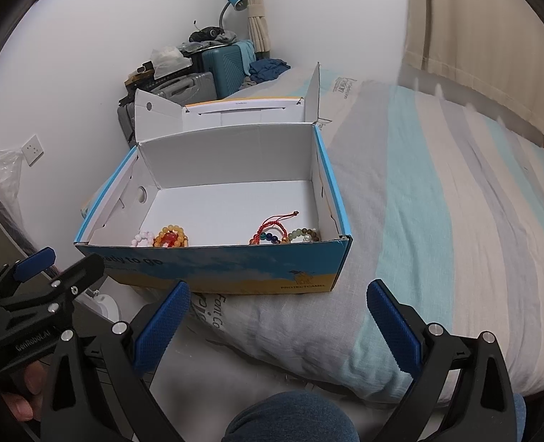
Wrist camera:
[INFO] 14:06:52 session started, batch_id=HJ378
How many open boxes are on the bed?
Just one
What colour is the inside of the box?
White
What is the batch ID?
The batch ID is HJ378.
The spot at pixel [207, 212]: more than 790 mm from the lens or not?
No
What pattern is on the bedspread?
Wide stripes
